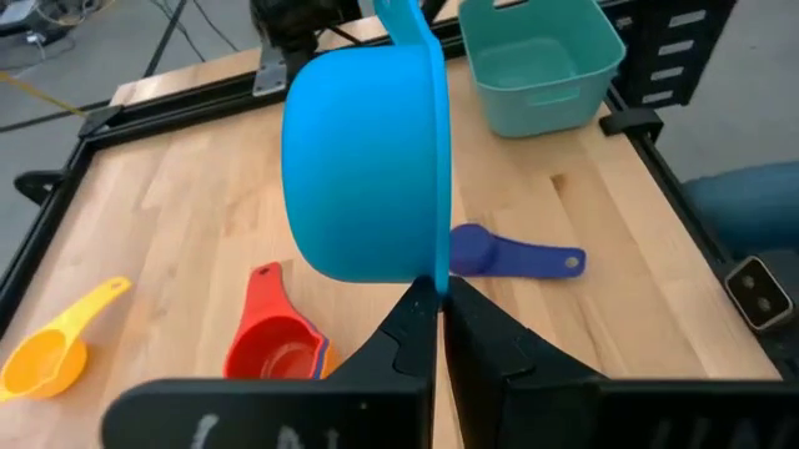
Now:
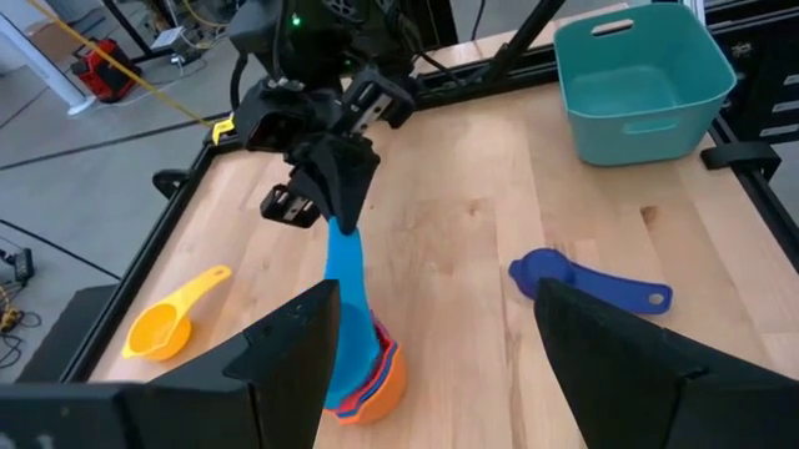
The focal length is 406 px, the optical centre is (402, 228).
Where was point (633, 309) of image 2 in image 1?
[552, 275]
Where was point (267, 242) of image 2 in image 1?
[172, 245]
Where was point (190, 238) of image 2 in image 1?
[74, 250]
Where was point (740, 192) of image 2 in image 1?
[635, 155]
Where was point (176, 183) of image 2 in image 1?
[48, 187]
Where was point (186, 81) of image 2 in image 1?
[50, 65]
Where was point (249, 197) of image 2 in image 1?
[144, 195]
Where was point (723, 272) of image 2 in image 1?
[626, 231]
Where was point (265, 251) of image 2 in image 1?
[169, 255]
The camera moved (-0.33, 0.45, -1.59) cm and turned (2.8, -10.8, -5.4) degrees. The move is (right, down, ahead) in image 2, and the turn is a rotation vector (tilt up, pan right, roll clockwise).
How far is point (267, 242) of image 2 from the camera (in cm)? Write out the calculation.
Match in image 1: (172, 245)
Lens distortion: small
Without the rotation = (172, 245) rotated by (-2.8, 10.8, 5.4) degrees = (263, 246)
Disparity in x = 263 − 267 = -4 px, too small to triangulate
Estimated depth ≈ 53.6 cm
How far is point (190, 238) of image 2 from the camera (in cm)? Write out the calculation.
Match in image 1: (74, 250)
Lens distortion: small
Without the rotation = (74, 250) rotated by (-2.8, 10.8, 5.4) degrees = (183, 242)
Disparity in x = 183 − 190 = -7 px, too small to triangulate
Estimated depth ≈ 59.3 cm
